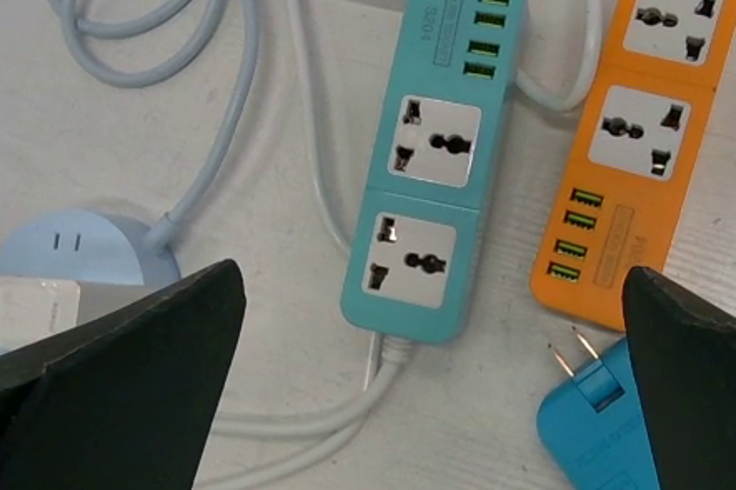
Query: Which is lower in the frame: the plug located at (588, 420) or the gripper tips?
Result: the plug located at (588, 420)
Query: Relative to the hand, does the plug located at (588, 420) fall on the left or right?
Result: right
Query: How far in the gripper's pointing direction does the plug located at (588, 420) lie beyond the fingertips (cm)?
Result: 1.8 cm
